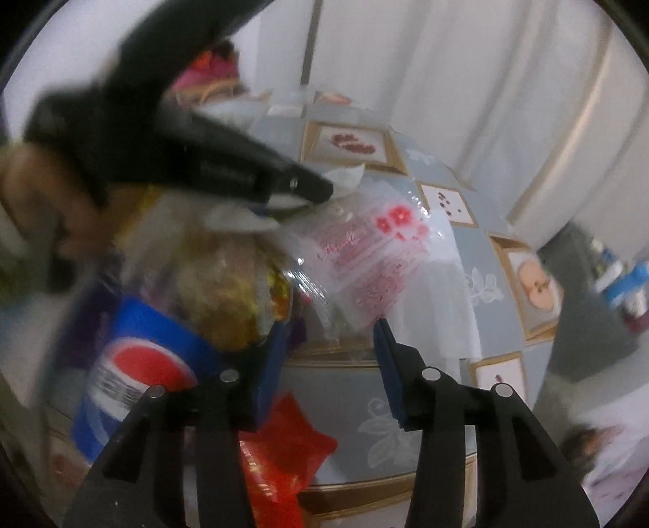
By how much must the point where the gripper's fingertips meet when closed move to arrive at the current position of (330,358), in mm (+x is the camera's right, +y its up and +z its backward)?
(-2, -18, -19)

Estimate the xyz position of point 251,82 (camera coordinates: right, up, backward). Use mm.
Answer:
(-367, 855, -860)

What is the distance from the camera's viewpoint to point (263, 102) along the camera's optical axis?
1.160 feet

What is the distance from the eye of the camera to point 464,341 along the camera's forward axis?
166 mm

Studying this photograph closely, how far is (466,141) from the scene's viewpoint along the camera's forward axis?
2.345 ft

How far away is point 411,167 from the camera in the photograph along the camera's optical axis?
0.29 meters

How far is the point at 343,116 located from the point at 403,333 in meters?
0.35

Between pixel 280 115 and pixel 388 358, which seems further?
pixel 280 115

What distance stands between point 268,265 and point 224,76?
1.19m

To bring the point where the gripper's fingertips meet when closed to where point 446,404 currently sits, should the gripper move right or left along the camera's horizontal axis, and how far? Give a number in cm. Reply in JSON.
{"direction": "right", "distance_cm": 3.3}

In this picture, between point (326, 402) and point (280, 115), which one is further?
point (280, 115)

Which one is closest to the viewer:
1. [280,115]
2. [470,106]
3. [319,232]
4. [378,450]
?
[378,450]

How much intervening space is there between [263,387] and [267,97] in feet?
1.54

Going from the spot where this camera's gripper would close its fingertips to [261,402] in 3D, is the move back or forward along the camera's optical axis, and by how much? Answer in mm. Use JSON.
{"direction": "back", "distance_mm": 59}

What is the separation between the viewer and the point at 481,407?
6.3cm

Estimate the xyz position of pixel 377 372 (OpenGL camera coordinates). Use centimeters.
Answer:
(2.8, -6.4, -14.6)

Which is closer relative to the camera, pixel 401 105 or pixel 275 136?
pixel 275 136

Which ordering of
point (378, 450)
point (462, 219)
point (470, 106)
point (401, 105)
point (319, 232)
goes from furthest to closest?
point (401, 105) > point (470, 106) > point (462, 219) > point (319, 232) > point (378, 450)

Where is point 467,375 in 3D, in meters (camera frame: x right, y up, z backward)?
(0.099, -0.077, -0.151)

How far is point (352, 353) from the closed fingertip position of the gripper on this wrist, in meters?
0.03

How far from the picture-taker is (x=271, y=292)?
15.6 centimetres

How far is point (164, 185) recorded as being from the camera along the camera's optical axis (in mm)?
63

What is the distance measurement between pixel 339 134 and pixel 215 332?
294mm

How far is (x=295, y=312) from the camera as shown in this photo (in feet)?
0.51

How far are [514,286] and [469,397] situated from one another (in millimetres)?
196

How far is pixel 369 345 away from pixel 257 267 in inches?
3.52

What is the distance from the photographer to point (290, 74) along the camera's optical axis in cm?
93.1
